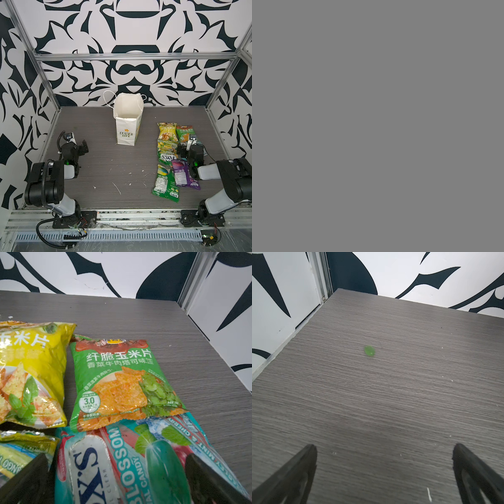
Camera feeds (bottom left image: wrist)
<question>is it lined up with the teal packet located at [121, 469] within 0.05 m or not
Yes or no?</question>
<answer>Yes.</answer>
